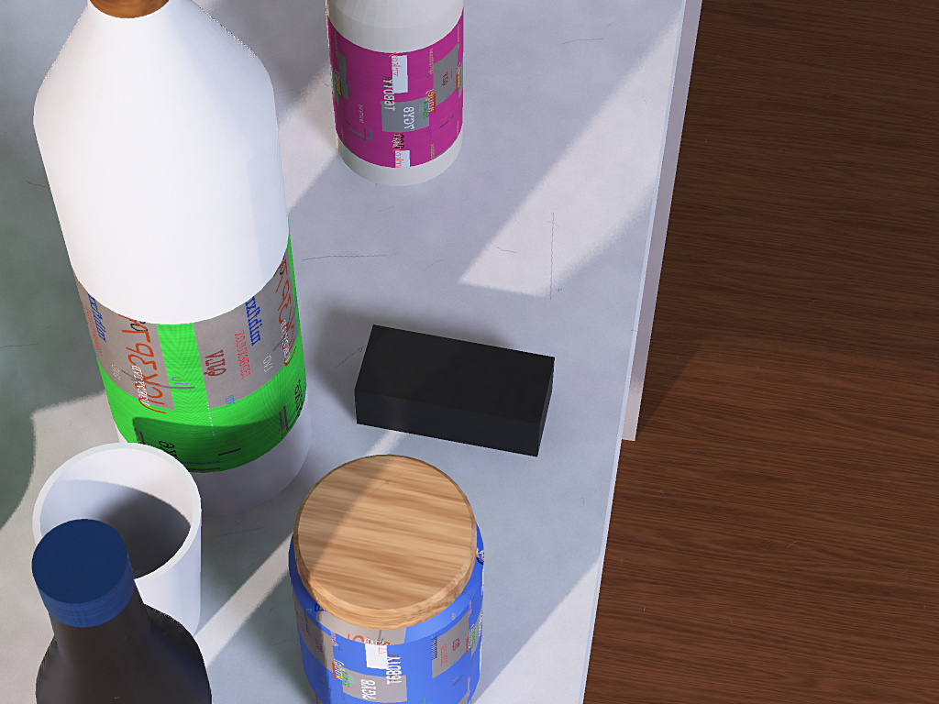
When the spot at pixel (x=664, y=181) and the jar seen at (x=388, y=585) are compared by camera distance, the farther is the spot at pixel (x=664, y=181).
Of the spot at pixel (x=299, y=412) and the spot at pixel (x=189, y=266), the one with the larger depth is the spot at pixel (x=299, y=412).
The spot at pixel (x=299, y=412) lies at a distance from the jar seen at (x=388, y=585) of about 16 cm.
Looking at the block seen at (x=454, y=390) and the spot at pixel (x=97, y=207), the one further back is the block seen at (x=454, y=390).
The depth of the spot at pixel (x=164, y=515) is 84 cm.
As for the spot at pixel (x=409, y=385) and the spot at pixel (x=84, y=218), the farther away is the spot at pixel (x=409, y=385).
